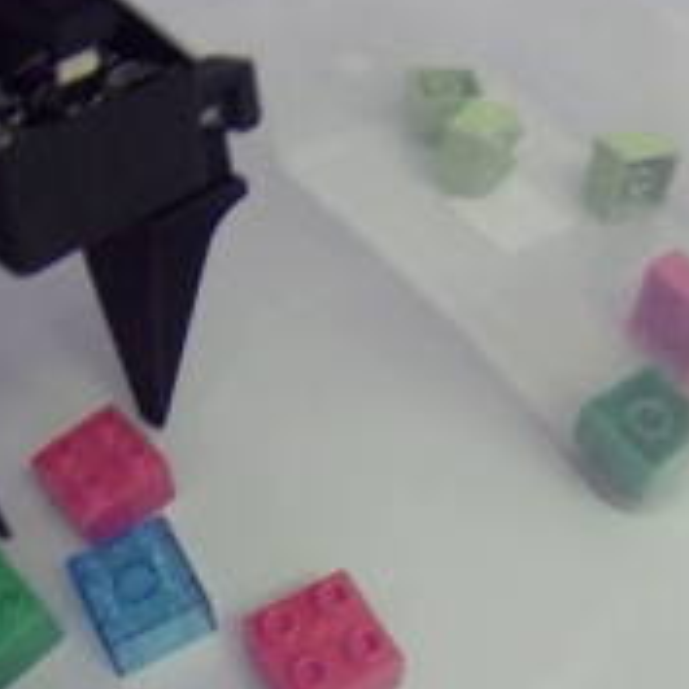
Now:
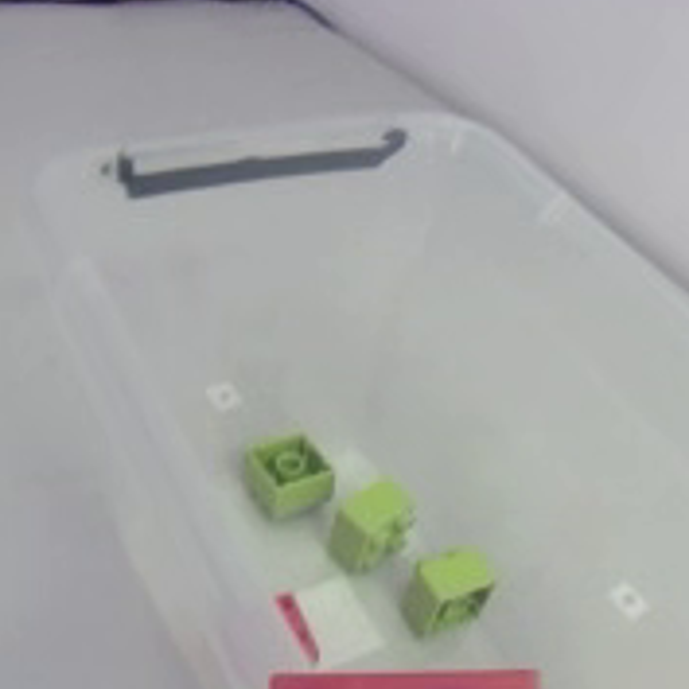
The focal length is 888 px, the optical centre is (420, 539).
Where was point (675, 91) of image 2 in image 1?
out of view
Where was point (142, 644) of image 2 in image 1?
[324, 245]
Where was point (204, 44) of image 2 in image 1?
out of view
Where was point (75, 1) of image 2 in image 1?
out of view
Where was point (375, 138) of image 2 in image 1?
out of view
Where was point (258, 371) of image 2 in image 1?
out of view
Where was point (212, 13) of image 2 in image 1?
out of view
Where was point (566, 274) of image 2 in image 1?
out of view
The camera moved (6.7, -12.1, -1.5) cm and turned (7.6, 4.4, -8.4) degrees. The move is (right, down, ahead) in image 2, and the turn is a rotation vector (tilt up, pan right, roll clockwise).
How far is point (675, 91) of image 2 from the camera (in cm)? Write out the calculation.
In image 1: out of view, so can't triangulate
Estimated depth ≈ 58.2 cm
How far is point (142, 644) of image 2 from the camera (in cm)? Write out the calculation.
In image 1: (324, 245)
Lens distortion: too large to triangulate
Estimated depth ≈ 35.7 cm
